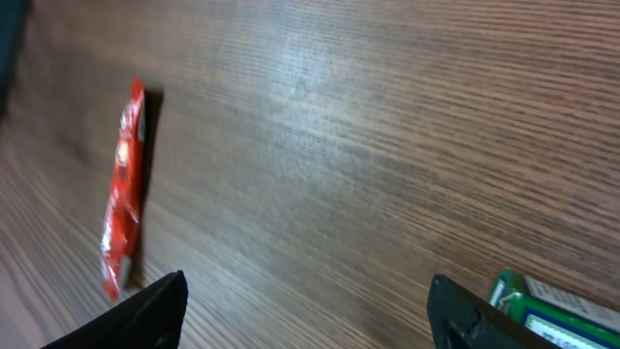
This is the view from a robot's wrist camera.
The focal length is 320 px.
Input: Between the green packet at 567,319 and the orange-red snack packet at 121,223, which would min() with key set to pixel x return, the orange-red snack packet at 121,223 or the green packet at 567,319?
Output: the orange-red snack packet
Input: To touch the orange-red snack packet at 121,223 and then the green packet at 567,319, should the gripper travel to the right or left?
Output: right
